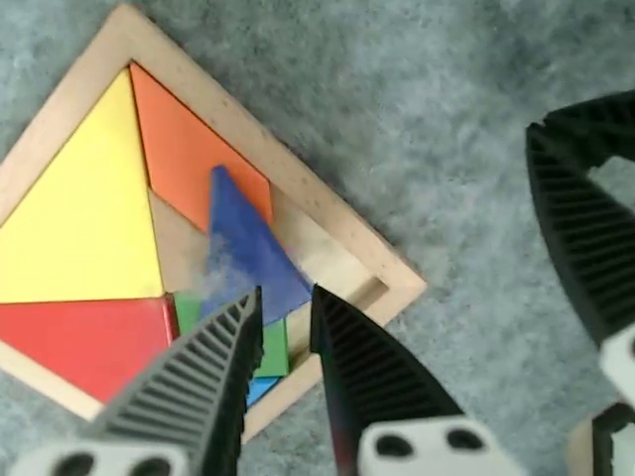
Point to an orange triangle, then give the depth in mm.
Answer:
[189, 150], 123 mm

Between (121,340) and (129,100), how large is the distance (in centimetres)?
7.9

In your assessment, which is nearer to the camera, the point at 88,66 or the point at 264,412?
the point at 88,66

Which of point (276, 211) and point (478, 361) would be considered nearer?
point (276, 211)

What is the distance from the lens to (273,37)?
0.385ft

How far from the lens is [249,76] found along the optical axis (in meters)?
0.121

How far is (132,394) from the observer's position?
0.085m

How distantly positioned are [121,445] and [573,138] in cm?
12.2

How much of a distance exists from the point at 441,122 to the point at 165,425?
4.00 inches

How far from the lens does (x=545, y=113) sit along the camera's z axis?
12.4 centimetres

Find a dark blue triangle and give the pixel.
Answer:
(242,243)

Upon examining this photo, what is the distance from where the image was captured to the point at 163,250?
0.446 ft

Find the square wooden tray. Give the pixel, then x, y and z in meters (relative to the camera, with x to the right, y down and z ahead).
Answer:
(337,213), at (0.007, -0.008, 0.136)

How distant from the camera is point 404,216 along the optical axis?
0.138 m

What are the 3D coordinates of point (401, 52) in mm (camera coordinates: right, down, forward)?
(23, -50, 119)

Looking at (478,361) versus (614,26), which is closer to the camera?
(614,26)

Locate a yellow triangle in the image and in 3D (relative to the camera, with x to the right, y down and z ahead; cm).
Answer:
(85, 218), at (-6.7, -0.6, 13.1)

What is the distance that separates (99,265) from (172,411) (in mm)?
73

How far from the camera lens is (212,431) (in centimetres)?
7.8

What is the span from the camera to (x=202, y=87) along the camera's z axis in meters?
0.119

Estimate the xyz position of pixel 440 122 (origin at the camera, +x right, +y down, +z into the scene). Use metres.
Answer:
(0.035, -0.033, 0.126)
